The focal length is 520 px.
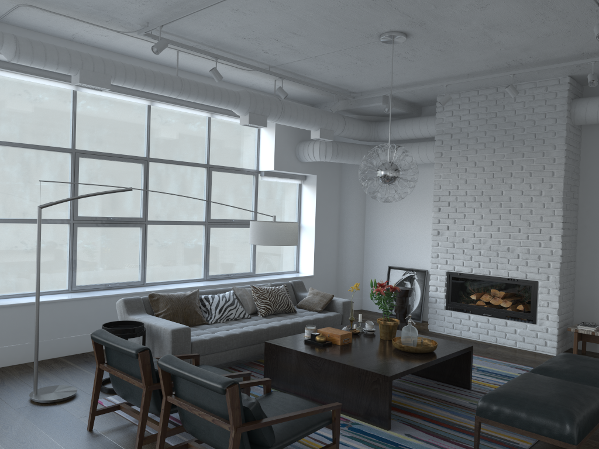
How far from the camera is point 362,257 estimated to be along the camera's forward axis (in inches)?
337

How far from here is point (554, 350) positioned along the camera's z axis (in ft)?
19.6

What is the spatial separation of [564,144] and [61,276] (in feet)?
58.9

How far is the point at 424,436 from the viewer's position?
3638 millimetres

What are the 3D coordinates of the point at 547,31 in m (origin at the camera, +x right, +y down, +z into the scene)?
(2.19, -1.70, 4.59)

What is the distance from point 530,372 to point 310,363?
5.40 ft

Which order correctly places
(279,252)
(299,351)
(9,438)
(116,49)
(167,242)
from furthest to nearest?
(279,252), (167,242), (116,49), (299,351), (9,438)

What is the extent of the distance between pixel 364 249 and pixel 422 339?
4127mm

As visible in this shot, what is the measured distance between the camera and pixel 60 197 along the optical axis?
62.7 feet

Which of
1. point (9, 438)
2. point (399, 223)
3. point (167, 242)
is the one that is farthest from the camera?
point (167, 242)

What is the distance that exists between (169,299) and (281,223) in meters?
1.52

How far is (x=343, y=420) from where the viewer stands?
3.88 metres

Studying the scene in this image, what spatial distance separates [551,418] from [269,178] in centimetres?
549

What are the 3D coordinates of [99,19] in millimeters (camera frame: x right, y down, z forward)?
(-1789, -1836, 4645)

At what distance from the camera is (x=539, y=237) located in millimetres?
6116

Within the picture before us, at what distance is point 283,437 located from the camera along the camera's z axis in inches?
116

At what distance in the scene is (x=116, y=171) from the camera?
72.1 feet

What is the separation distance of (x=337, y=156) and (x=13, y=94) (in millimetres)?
15202

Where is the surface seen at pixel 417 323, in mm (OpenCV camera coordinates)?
(1740, 1448, 7620)

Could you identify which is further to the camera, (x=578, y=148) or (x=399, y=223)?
(x=399, y=223)

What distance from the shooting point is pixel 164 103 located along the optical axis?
253 inches

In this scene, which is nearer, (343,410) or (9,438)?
(9,438)
